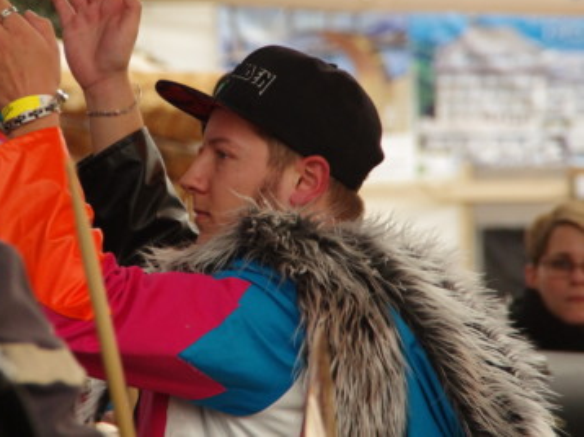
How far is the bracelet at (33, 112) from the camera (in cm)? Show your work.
Endpoints: (1, 121), (67, 94)
Real size ≈ 8.7 cm
Size in the image = √((67 − 1)² + (121 − 94)²) = 71 px
Focal length ≈ 6710 px
Distance = focal length × real size ÷ size in the image = 6710 × 8.7 ÷ 71 = 822.2 cm
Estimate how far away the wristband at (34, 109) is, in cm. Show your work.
Endpoints: (1, 121), (67, 94)
Real size ≈ 8.7 cm
Size in the image = √((67 − 1)² + (121 − 94)²) = 71 px
Distance = focal length × real size ÷ size in the image = 6710 × 8.7 ÷ 71 = 822.2 cm
